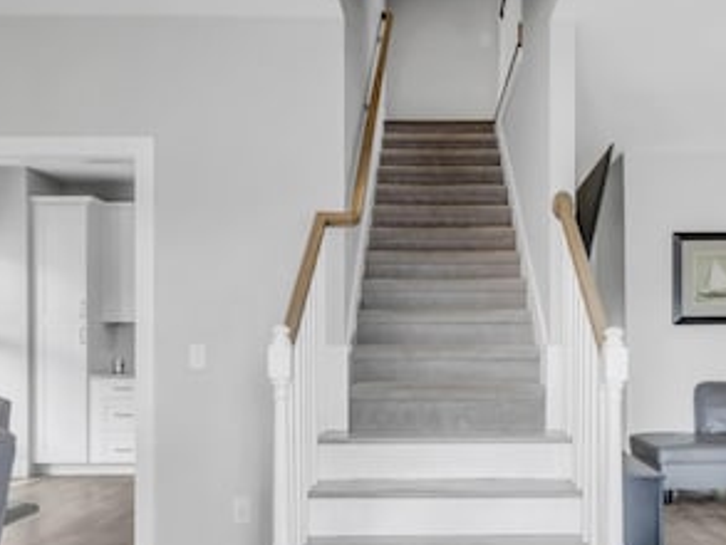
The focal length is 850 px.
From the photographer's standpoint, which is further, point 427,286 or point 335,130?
point 427,286

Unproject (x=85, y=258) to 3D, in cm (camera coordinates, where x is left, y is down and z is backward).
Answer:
(226, -9, -729)

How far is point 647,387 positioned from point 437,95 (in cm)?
324

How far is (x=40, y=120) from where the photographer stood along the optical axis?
4.21m

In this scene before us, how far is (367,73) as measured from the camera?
17.7 feet

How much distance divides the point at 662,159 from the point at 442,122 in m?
1.78

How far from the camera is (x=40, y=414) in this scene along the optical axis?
7195 millimetres

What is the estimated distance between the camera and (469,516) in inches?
126

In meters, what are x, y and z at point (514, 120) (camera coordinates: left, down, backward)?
(-0.98, -0.97, -5.55)

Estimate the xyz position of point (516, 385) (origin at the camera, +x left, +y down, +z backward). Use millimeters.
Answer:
(-757, 556, -4106)

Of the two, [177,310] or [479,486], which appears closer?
[479,486]

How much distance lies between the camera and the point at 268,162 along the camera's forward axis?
13.5 ft

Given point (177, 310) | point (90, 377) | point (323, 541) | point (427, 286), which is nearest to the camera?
point (323, 541)

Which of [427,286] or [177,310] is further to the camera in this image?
[427,286]

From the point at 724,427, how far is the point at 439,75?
155 inches

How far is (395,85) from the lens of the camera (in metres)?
7.90

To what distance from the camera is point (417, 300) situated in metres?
4.87

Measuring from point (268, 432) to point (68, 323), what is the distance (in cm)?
385

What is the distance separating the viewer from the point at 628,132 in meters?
6.08

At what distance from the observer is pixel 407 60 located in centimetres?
790

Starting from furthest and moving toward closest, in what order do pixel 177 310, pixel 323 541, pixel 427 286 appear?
1. pixel 427 286
2. pixel 177 310
3. pixel 323 541

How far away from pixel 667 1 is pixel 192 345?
2654 mm

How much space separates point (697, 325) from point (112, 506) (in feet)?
14.7
